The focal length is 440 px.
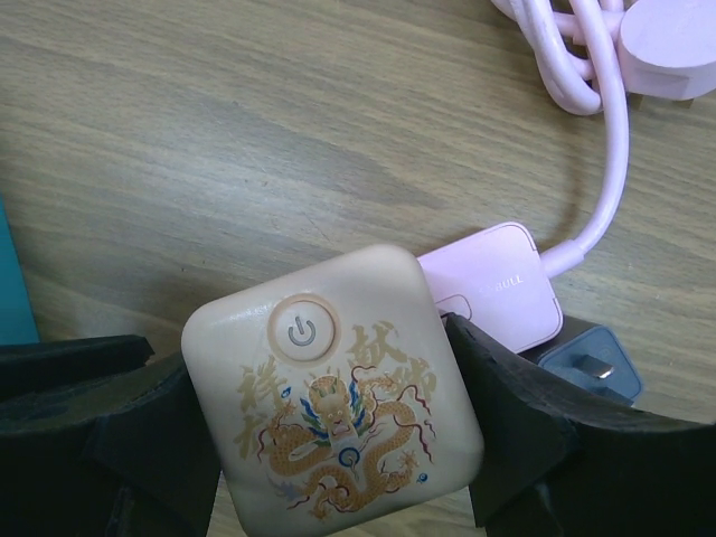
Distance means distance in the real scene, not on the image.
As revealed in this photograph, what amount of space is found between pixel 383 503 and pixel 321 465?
0.014 m

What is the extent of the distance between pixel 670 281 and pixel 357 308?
14.4 centimetres

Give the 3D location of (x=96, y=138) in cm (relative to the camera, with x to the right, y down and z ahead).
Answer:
(-10.4, -5.3, 17.3)

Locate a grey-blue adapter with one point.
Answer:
(593, 364)

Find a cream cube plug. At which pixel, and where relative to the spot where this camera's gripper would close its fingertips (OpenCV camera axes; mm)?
(336, 392), offset (1, 3, -66)

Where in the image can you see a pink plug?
[671,39]

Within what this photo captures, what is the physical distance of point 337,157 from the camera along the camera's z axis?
6.68 inches

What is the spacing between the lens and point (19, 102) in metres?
0.174

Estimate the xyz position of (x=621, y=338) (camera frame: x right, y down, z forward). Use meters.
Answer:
(0.100, 0.026, 0.168)

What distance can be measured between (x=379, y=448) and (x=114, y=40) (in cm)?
18.2

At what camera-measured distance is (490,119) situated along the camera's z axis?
16.7 cm

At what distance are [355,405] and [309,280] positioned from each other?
0.026 meters

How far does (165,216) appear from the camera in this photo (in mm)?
174

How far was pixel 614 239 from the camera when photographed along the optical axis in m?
0.167

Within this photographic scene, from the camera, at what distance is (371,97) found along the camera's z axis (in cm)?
16.8

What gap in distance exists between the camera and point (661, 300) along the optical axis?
167 mm

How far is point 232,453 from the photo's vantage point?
0.072 m

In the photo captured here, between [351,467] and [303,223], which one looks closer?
[351,467]

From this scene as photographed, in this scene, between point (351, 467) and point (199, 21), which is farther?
point (199, 21)
